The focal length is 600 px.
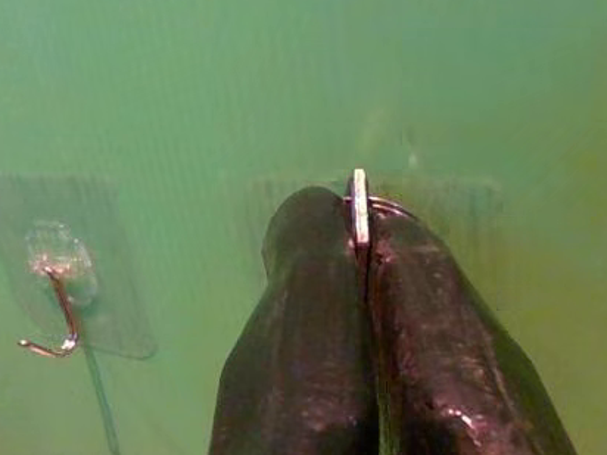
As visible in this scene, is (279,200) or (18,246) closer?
(279,200)

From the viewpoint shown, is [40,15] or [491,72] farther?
[40,15]

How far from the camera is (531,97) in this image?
0.296ft

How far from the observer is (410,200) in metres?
0.105

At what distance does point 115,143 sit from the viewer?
0.132 m

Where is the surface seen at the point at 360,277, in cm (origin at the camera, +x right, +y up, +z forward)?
(0.8, -0.7, 8.5)

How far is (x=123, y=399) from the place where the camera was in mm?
172

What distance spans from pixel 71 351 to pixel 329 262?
11.9 cm

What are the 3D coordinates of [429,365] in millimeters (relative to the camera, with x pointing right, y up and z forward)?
(13, -15, 64)

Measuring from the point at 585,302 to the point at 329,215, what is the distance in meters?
0.046

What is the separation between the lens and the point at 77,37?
0.404 feet

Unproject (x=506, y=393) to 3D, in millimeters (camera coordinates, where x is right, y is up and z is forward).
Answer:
(21, -17, 62)

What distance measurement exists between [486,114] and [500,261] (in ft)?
0.086

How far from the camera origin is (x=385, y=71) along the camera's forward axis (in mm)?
98

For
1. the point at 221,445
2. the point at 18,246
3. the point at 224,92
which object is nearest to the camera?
the point at 221,445

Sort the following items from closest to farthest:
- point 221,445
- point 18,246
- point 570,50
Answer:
point 221,445
point 570,50
point 18,246

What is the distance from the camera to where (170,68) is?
11.7 cm

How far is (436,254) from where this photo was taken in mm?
87

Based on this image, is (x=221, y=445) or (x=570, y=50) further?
(x=570, y=50)

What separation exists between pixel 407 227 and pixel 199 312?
0.220 ft

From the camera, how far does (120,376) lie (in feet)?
0.552

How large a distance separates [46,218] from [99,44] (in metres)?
0.053

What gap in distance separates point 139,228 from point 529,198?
8.8 centimetres
